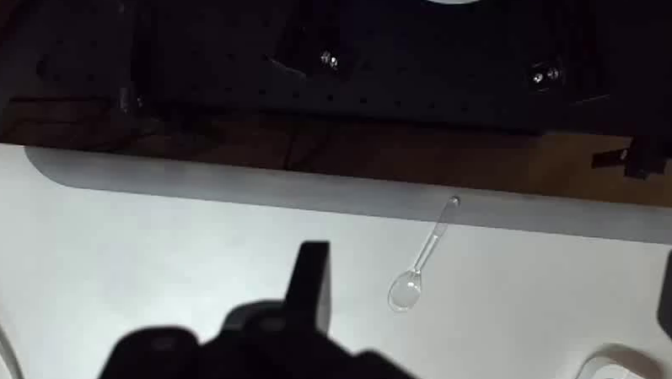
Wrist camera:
How far back from the lens is the spot at pixel (569, 372)? Reply in plain English.
Estimated at 573 mm.

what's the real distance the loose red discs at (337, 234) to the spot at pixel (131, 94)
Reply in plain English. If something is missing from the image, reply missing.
missing

Give the pixel coordinates of a white table. If something is missing from the image, reply missing.
(161, 246)

